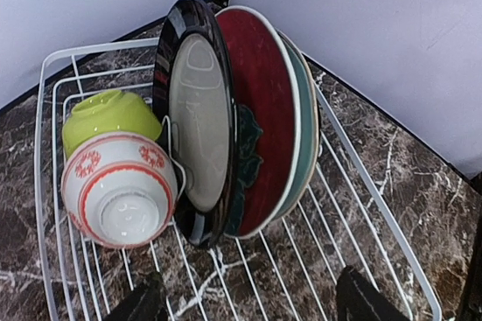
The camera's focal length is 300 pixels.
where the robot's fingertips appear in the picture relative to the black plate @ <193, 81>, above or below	Below
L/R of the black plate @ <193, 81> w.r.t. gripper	Left
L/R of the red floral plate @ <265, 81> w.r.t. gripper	Right
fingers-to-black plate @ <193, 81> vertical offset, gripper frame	Up 15 mm
